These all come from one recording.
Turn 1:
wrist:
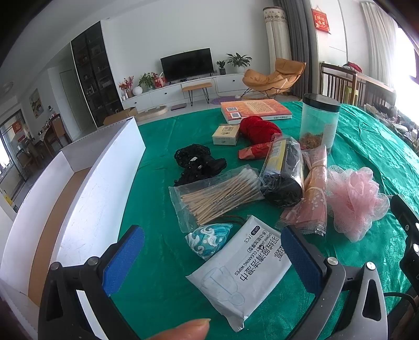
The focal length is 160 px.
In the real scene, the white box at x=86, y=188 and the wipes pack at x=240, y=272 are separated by 21 cm, point to point.
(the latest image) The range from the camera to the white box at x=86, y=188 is 16 cm.
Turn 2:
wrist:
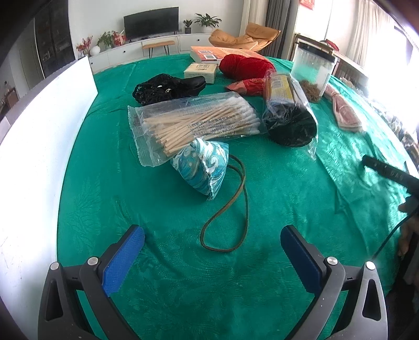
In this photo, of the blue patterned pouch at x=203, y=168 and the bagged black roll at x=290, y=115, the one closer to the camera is the blue patterned pouch.
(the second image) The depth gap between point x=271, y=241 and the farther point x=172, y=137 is 2 cm.
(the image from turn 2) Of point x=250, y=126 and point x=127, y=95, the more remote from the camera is point x=127, y=95.
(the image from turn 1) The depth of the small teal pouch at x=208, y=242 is 16 cm.
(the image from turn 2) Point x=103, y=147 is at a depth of 16 cm.
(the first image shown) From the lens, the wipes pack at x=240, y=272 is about 14 cm away.
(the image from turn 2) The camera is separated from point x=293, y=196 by 13 cm.
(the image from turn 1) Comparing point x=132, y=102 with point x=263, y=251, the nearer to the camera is point x=263, y=251.
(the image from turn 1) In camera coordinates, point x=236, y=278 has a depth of 14 cm.
